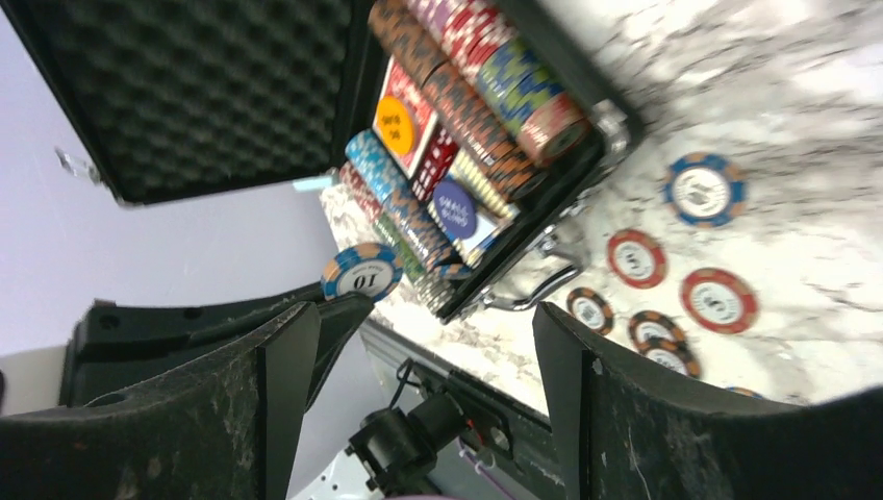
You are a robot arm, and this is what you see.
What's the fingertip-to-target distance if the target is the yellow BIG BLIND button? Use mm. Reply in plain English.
Distance from the fingertips to the yellow BIG BLIND button: 258 millimeters.

